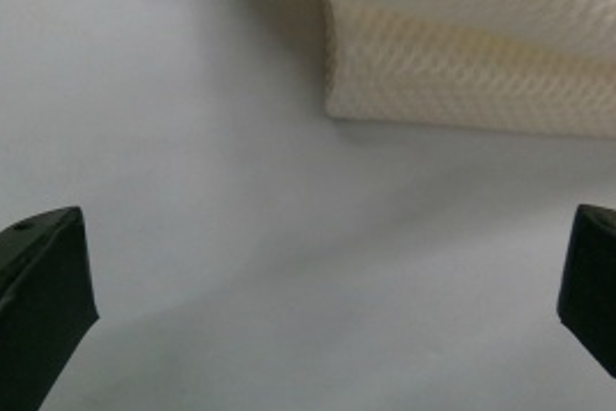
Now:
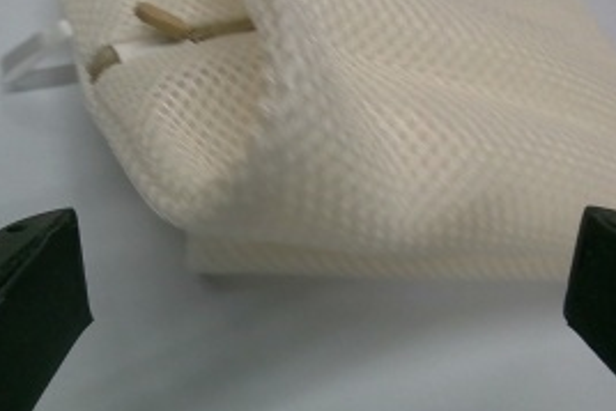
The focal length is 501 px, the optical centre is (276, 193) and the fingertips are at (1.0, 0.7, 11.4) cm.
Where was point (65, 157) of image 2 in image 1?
[195, 28]
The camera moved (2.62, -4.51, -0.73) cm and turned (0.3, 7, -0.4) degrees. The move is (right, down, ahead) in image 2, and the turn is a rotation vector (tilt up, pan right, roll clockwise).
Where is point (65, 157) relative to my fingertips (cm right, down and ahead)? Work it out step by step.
In image 1: (195, 28)
Lens distortion: small
Corrected for the turn = (195, 28) rotated by (-0.3, -7, 0.4) degrees = (132, 26)
Shift in y = 26 − 157 = -131 px
Pixels from centre = 26 − 193 = -167 px
Depth = (focal length × move down − pixels from centre × move ahead) ÷ shift = (501 × (-4.51) − (-167) × (-0.73)) ÷ (-131) = (-2259.51 − 121.91) ÷ (-131) = -2381.42 ÷ (-131) = 18.2 cm
Right of the camera = (x − centre x) × depth ÷ focal length = (65 − 276) × 18.2 ÷ 501 = -7.7 cm
Down from the camera = (y − centre y) × depth ÷ focal length = (157 − 193) × 18.2 ÷ 501 = -1.3 cm
Offset = (right, down, depth) − fingertips = (-7.7, -1.3, 18.2) − (1.0, 0.7, 11.4) = (-8.7, -2.0, 6.8) cm
Between the fingers? no
